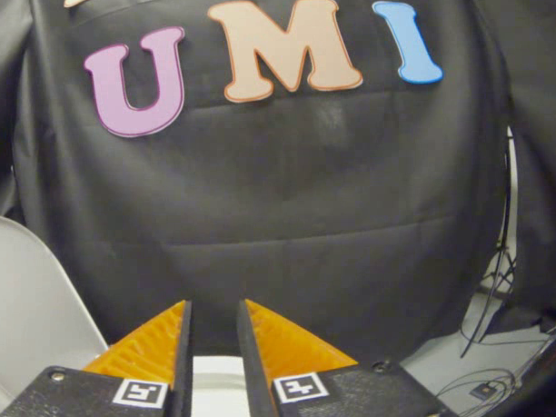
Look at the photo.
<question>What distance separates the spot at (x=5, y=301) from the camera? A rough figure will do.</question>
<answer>I'd say 0.32 m.</answer>
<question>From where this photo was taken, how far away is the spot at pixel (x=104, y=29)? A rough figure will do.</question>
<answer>That's 0.59 m.</answer>
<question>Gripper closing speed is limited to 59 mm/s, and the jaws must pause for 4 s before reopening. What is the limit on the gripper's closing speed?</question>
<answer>The gripper's closing speed is limited to 59 mm/s.</answer>
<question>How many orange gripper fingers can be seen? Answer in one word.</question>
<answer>Two</answer>
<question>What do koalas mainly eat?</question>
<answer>Koalas mainly eat eucalyptus leaves.</answer>
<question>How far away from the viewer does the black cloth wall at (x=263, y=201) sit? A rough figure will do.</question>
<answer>I'd say 0.65 m.</answer>
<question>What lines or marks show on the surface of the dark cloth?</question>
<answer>The cloth has faint horizontal creases running across it.</answer>
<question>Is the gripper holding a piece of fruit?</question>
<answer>No, it isn't.</answer>
